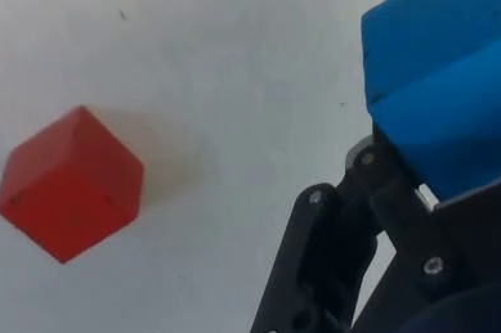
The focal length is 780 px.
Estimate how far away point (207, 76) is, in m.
0.414
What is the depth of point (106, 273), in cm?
48.4
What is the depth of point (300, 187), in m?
0.466
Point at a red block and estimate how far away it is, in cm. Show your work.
Location: (71, 180)
Endpoints: (26, 233), (117, 140)
Size in pixels = sqrt((117 - 26)^2 + (233 - 140)^2) = 130 px
Actual size: about 6.6 cm
Depth = focal length * actual size / size in pixels = 780 * 6.6 / 130 = 39.6 cm
